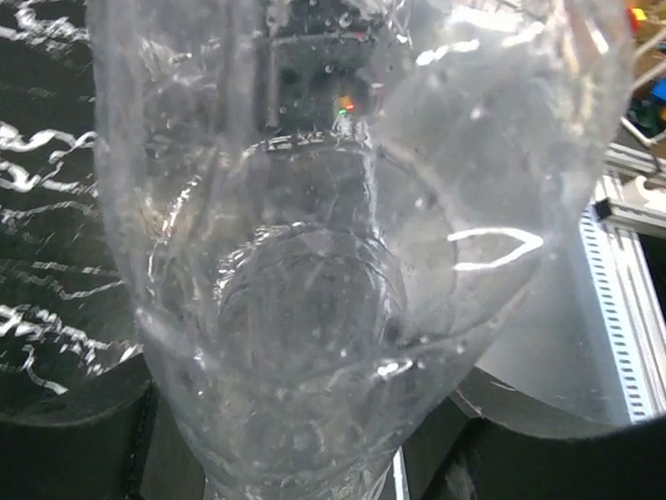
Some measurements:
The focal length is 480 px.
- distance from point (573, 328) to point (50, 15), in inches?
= 27.7
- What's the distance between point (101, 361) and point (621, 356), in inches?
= 24.4
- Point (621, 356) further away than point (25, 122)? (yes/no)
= yes
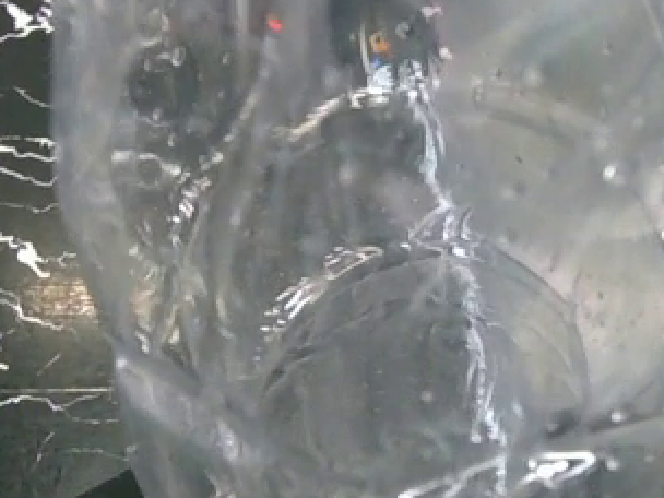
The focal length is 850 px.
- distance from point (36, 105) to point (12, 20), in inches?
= 2.5
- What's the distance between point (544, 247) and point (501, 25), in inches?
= 0.8
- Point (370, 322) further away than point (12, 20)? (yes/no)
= no
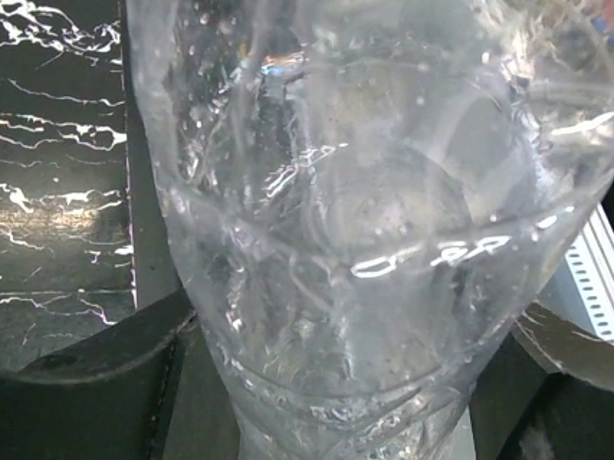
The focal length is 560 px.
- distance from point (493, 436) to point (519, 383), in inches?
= 0.7
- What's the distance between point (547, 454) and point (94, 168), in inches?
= 18.0
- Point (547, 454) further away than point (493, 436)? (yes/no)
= no
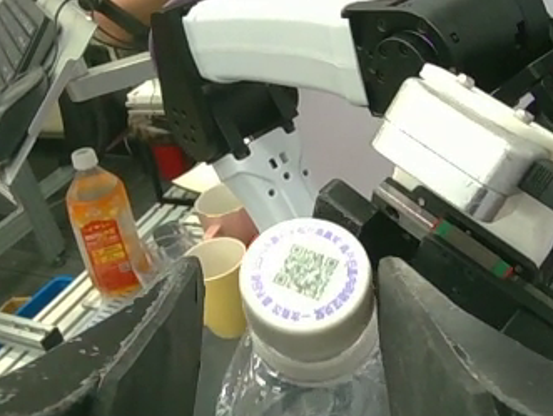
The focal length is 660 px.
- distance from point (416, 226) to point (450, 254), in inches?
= 0.7
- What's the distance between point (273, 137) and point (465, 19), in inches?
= 9.7
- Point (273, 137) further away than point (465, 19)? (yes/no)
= yes
